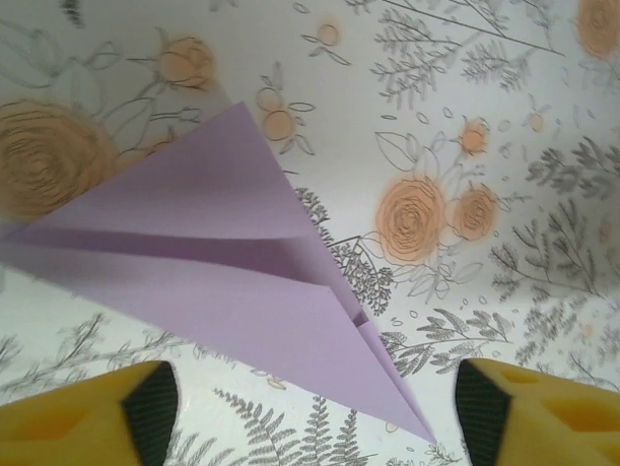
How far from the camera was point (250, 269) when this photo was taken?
15.5 centimetres

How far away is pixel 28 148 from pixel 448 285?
18.6cm

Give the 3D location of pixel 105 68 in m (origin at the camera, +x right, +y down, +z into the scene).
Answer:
(-0.066, -0.053, 0.126)

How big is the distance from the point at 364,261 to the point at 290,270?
1.44 inches

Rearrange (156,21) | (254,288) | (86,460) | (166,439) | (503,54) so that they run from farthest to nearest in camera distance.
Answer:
(503,54)
(254,288)
(156,21)
(166,439)
(86,460)

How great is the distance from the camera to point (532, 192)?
222 mm

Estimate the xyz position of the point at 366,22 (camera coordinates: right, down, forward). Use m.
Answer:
(0.024, -0.088, 0.164)

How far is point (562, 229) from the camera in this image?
23.9 centimetres

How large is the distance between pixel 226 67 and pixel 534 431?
13.8 centimetres

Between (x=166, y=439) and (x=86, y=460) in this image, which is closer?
(x=86, y=460)

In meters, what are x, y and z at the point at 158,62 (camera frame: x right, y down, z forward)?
(-0.051, -0.058, 0.132)

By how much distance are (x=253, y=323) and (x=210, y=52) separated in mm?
103

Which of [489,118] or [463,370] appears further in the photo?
[489,118]

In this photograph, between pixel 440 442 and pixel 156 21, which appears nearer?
pixel 156 21

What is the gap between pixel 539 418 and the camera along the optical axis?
64 mm

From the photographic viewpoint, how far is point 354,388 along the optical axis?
186mm

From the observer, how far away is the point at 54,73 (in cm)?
12.0

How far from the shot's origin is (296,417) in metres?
0.175

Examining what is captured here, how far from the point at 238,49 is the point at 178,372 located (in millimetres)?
122

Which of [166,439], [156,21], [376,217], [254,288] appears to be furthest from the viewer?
[376,217]

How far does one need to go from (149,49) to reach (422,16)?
11.8cm

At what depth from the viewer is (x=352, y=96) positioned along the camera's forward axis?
165mm

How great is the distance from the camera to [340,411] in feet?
0.606
